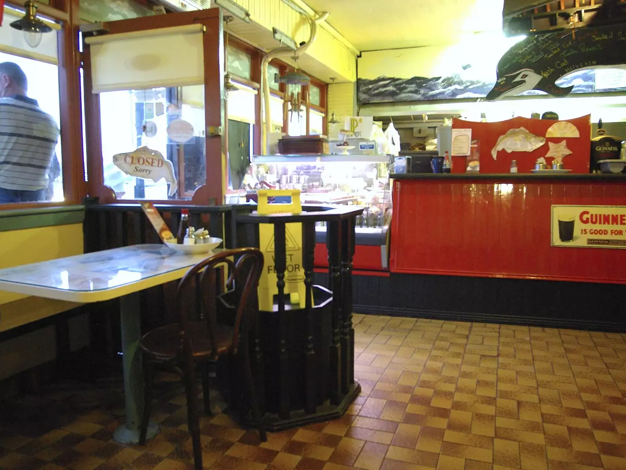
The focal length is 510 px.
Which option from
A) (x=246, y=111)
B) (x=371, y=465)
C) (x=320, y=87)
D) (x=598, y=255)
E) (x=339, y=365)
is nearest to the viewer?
(x=371, y=465)

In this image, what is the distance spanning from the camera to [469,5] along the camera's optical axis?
727cm

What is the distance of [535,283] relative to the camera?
14.7 feet

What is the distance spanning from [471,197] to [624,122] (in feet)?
17.0

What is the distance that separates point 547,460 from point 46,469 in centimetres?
228

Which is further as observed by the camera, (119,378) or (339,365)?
(119,378)

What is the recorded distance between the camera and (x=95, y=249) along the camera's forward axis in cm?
366

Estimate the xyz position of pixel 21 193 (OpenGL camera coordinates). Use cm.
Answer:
(-185, 27, -325)

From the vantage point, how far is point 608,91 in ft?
27.6

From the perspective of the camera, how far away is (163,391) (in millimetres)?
3120

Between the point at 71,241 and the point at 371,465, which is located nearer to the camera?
the point at 371,465

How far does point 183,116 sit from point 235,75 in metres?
3.28

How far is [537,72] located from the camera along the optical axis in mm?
5649

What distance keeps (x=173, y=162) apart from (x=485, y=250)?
280cm

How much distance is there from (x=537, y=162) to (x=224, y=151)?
2921mm

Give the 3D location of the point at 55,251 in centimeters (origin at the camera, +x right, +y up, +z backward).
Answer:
(-171, -11, -340)

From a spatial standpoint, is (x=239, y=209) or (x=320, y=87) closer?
(x=239, y=209)

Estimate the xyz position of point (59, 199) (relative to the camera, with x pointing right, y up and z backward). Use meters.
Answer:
(-1.75, 0.25, -3.53)

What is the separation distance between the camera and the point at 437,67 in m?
9.25

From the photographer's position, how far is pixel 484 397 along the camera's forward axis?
3.02 m

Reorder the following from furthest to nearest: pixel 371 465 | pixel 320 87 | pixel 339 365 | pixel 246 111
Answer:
pixel 320 87 → pixel 246 111 → pixel 339 365 → pixel 371 465

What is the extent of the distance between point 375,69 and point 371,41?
0.68m

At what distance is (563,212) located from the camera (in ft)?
14.4
